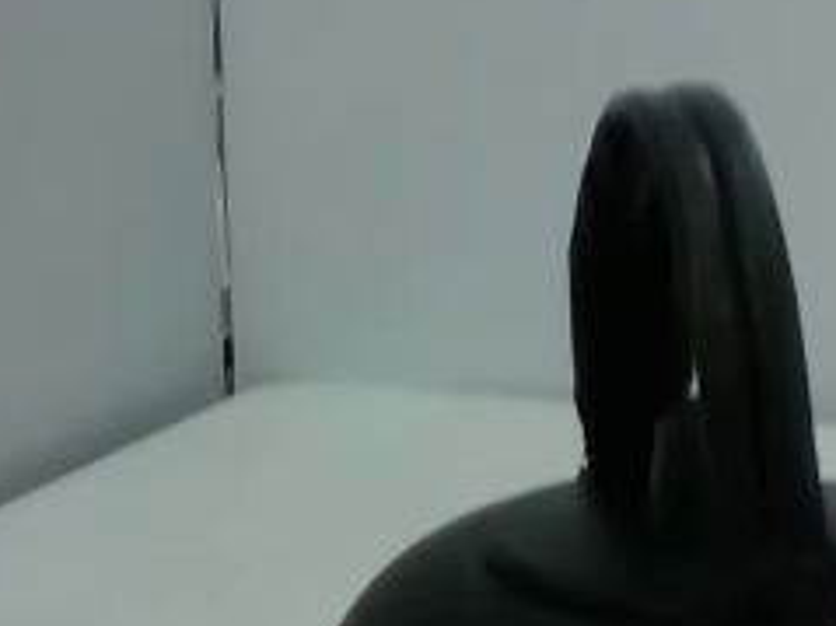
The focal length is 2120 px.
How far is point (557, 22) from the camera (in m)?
0.74
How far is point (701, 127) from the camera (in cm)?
29.2
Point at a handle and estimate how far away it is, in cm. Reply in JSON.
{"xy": [718, 319], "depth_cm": 27.6}
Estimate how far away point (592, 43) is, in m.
0.74
